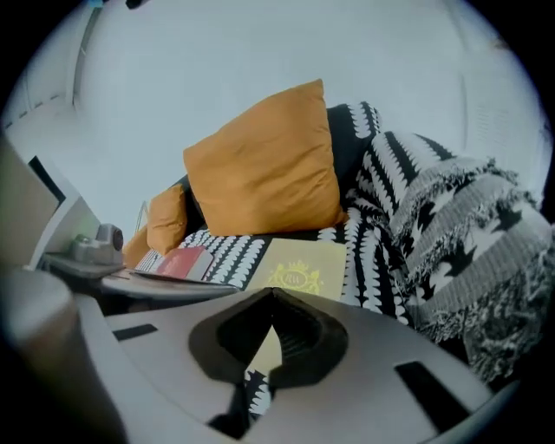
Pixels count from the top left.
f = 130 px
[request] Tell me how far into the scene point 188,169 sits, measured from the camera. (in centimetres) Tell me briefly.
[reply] Point 188,169 sits 39.7 centimetres from the camera.
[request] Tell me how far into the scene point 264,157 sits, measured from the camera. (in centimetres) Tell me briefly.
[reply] Point 264,157 sits 29.0 centimetres from the camera.
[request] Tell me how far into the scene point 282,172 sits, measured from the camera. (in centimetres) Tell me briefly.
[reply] Point 282,172 sits 29.2 centimetres from the camera.
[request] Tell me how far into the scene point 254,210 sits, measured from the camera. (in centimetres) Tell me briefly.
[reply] Point 254,210 sits 34.9 centimetres from the camera.
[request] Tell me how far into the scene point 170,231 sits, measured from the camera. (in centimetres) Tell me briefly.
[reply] Point 170,231 sits 53.1 centimetres from the camera.
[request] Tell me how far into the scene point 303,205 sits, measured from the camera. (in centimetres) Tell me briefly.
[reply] Point 303,205 sits 30.0 centimetres from the camera.
